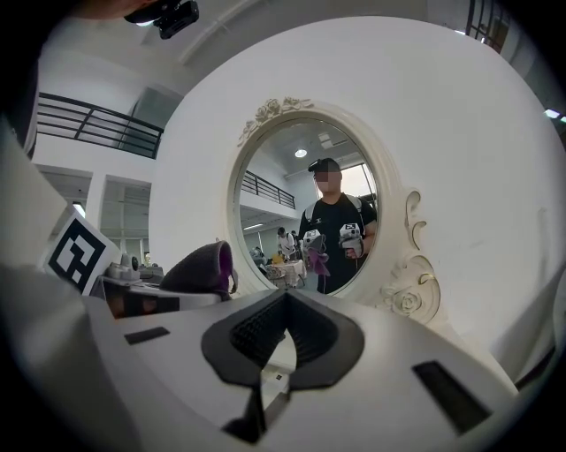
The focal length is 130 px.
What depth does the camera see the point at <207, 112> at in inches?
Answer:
Roughly 23.5 in.
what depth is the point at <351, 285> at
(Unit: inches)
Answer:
Roughly 10.6 in.
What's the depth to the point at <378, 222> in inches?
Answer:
Roughly 9.9 in.
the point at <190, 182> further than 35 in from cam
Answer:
Nope.
